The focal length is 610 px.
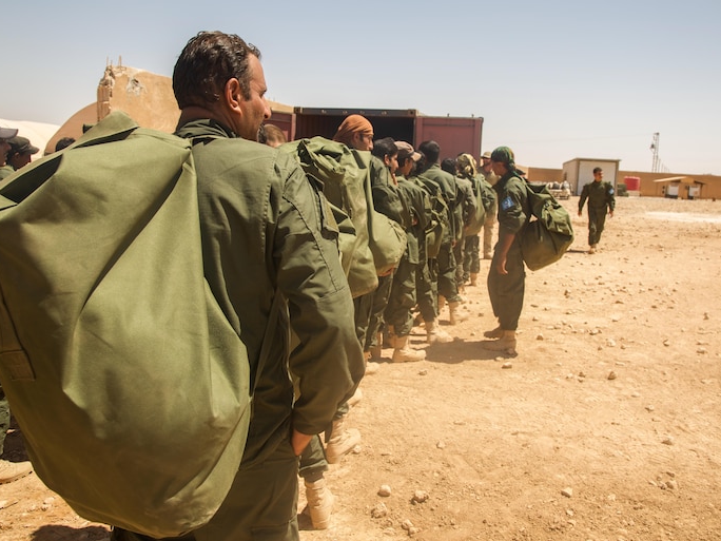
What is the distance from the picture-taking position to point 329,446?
12.6ft

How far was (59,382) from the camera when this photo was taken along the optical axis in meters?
1.15

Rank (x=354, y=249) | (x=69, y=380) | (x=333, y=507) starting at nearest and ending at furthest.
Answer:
(x=69, y=380) < (x=354, y=249) < (x=333, y=507)

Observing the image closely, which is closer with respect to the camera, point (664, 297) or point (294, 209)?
point (294, 209)

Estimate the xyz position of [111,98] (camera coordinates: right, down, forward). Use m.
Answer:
(-3.21, -2.22, 7.99)

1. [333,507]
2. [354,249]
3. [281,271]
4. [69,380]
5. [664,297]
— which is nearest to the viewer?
[69,380]

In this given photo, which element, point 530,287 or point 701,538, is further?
point 530,287

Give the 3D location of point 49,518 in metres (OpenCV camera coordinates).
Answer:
(-1.67, 1.33, 3.33)

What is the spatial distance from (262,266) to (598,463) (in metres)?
3.02

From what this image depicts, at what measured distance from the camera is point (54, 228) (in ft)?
3.73

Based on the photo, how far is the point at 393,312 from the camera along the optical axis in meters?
5.79

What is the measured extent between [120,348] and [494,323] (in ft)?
21.9

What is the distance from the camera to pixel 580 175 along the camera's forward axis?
154 ft

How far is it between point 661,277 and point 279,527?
9855mm

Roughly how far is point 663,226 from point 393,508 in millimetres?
18693

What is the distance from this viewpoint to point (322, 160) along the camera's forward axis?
3.06m

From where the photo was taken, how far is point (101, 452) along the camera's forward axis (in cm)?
119

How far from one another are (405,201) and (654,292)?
5429 mm

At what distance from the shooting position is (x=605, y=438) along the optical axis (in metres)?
4.13

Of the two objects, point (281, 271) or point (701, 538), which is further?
point (701, 538)

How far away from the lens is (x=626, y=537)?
3027mm

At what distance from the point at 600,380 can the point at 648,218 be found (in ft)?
62.4

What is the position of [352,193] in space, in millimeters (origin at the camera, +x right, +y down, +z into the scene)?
(-42, -425, 3359)
